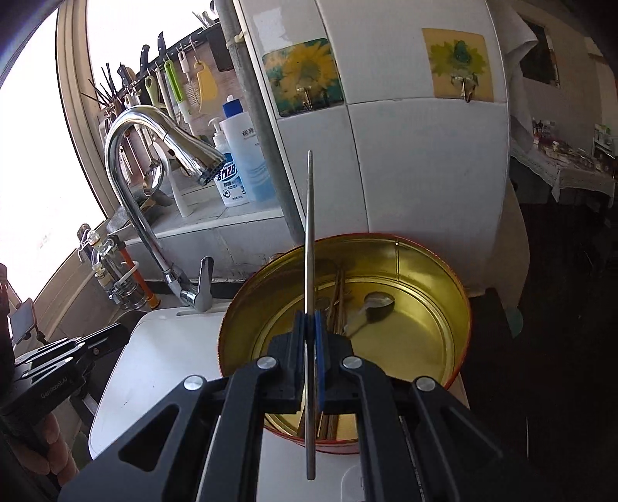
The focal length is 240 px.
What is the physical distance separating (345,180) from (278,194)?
0.345 ft

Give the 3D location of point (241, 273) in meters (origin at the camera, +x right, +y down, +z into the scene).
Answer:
(-0.164, 0.040, 0.529)

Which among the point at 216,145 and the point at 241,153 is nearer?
the point at 241,153

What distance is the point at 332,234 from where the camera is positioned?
13.42 inches

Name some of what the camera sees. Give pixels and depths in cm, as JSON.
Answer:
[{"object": "metal chopstick", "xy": [309, 231], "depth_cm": 14.7}]

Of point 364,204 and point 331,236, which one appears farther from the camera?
point 331,236

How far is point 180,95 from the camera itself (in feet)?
1.169

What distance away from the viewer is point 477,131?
0.194 meters

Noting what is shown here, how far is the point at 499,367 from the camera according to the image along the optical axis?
8.80 inches

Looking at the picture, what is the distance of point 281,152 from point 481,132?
24.9 cm

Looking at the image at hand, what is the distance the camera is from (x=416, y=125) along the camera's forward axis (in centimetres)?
21.5

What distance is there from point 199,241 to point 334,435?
1.520 feet

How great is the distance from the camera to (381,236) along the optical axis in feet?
1.026

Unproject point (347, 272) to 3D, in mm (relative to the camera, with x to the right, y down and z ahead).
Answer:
(57, 25, 373)

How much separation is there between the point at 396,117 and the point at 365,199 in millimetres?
113

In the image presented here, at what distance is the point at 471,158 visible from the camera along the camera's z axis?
0.219 meters

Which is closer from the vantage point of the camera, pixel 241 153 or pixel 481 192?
pixel 481 192

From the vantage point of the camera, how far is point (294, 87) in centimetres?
21.5
